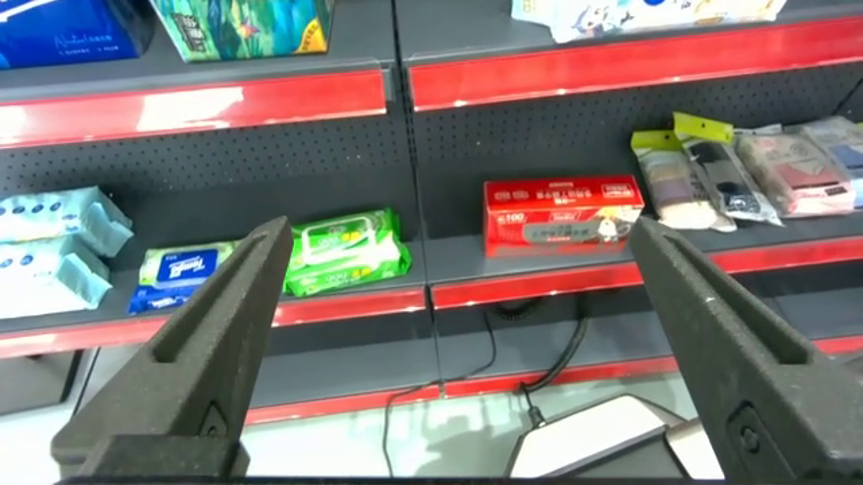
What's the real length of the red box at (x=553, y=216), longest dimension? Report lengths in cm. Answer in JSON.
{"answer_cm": 21.2}
